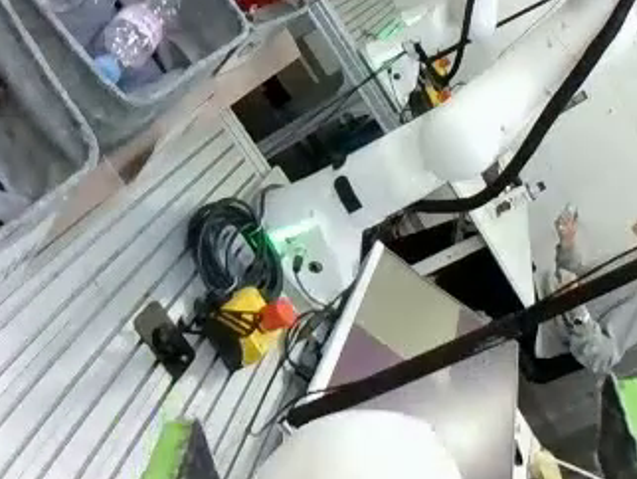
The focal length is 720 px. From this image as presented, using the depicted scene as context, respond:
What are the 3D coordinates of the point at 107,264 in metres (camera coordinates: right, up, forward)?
(-0.240, -0.028, 0.792)

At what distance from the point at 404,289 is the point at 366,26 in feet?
4.087

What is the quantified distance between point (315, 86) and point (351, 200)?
1.231 meters

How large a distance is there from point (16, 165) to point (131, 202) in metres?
0.351

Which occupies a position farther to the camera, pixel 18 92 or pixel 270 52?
pixel 270 52

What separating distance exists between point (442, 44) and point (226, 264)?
148.6 centimetres

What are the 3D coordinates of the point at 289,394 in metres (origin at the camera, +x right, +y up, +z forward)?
(-0.041, -0.215, 0.978)

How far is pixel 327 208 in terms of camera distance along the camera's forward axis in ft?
3.461

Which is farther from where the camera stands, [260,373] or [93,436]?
[260,373]

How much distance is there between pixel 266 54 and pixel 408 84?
110.0 centimetres

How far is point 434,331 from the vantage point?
1239 mm

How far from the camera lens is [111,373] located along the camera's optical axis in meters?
0.723

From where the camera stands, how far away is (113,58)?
2.201ft

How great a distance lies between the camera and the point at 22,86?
1.638 feet

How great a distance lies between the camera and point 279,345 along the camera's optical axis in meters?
1.010

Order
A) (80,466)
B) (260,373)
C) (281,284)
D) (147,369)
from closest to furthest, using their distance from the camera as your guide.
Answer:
(80,466) → (147,369) → (260,373) → (281,284)

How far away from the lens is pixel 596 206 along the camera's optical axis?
3.505m

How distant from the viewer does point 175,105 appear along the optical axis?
0.658 m

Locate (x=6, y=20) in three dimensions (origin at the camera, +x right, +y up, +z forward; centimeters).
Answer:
(-23.5, 16.1, 48.6)

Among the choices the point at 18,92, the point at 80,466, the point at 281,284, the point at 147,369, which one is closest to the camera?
the point at 18,92

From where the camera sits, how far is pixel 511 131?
910mm

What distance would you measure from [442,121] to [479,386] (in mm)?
503
